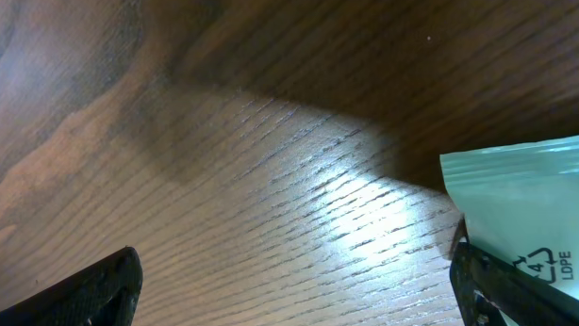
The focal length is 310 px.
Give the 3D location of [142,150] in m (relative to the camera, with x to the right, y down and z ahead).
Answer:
(-0.055, -0.005, 0.114)

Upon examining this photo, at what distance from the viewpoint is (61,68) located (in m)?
0.108

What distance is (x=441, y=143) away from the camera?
85mm

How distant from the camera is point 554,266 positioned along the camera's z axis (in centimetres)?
8.1

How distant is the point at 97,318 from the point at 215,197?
1.96 inches

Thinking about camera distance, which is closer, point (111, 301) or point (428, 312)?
point (111, 301)

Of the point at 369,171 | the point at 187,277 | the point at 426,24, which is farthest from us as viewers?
the point at 187,277

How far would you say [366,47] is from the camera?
0.079 meters

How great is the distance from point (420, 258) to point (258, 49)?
85mm

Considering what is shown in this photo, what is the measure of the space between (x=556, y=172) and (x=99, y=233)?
0.171 metres

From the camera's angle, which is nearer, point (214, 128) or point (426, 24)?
point (426, 24)

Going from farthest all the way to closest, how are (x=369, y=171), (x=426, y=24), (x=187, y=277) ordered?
(x=187, y=277), (x=369, y=171), (x=426, y=24)

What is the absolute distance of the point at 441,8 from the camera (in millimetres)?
72

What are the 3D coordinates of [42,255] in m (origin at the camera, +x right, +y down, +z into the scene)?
(-0.133, 0.050, 0.164)

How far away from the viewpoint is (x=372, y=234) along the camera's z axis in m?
0.103

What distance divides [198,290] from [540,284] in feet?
0.415

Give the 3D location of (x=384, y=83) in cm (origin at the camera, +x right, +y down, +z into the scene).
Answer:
(2.6, -2.1, 8.2)

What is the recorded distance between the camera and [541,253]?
0.081 metres

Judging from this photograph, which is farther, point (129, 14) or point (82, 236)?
point (82, 236)

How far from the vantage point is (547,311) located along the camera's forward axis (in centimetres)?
6.0

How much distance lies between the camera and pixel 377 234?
0.337 feet

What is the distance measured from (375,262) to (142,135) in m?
0.095
